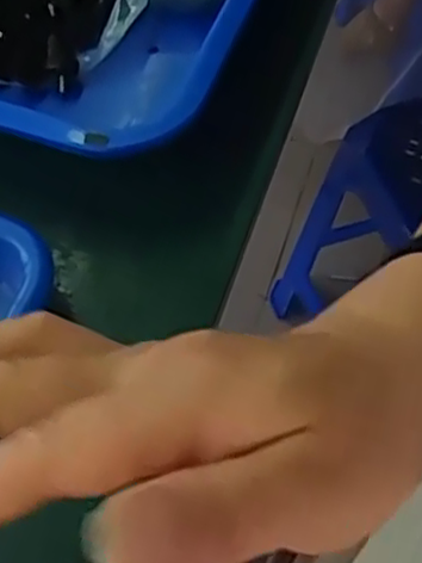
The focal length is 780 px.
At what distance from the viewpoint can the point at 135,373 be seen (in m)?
0.194

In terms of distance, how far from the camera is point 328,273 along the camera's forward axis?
1198 mm

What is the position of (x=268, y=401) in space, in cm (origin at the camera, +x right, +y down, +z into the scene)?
(1.3, 2.7, 18.1)

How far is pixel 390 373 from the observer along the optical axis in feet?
0.674

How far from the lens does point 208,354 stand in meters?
0.190

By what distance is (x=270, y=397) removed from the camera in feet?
0.596

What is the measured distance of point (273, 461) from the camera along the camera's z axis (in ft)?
0.580

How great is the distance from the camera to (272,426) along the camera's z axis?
18.0cm

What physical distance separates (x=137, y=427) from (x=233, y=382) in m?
0.024

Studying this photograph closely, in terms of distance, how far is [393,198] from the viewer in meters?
0.759

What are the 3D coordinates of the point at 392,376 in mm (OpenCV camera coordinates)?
(48, 24, 205)

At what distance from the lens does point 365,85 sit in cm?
126.2

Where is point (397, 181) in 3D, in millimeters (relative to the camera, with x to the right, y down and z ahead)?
(184, -98, 751)
